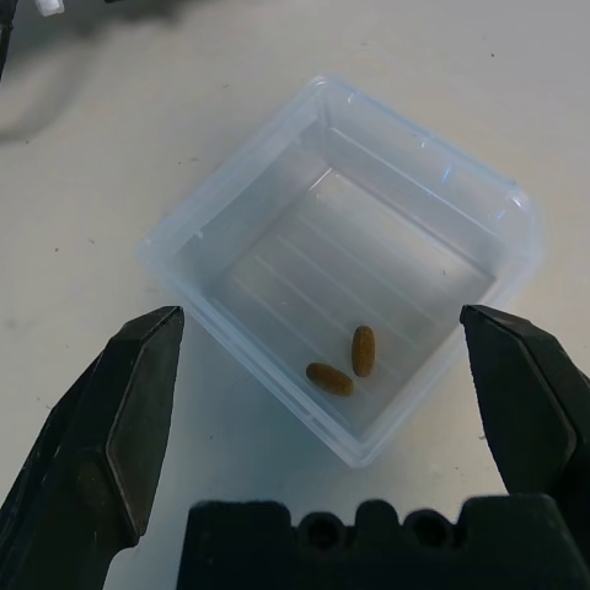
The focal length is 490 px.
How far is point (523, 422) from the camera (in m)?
0.092
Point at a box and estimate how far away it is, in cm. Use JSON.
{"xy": [347, 266], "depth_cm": 19.6}
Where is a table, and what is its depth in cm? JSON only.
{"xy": [46, 184], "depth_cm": 23.9}
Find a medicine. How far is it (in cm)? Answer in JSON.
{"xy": [364, 352], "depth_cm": 17.5}
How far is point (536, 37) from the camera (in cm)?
22.7
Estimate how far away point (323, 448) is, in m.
0.168
